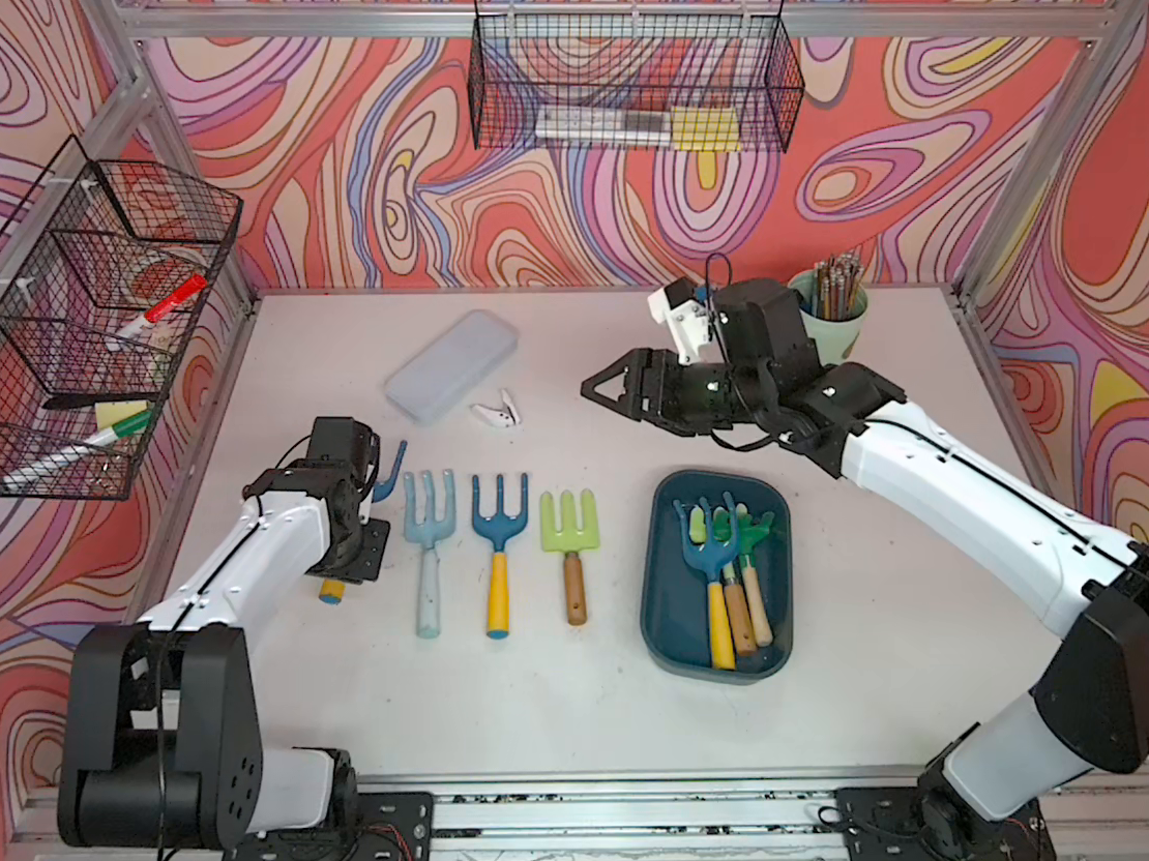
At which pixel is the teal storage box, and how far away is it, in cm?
(675, 627), 87.0 cm
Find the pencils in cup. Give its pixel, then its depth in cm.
(837, 277), 99.5 cm
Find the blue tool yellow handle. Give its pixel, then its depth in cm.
(711, 556), 92.6 cm
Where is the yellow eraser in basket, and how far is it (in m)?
(708, 121), 0.926 m
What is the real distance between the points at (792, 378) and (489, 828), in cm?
54.8
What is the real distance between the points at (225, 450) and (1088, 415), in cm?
115.8
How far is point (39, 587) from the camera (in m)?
0.803
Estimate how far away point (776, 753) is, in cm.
81.1
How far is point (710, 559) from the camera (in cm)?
92.3
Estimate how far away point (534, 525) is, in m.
0.970
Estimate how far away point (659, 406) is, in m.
0.676
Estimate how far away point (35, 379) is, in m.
0.745
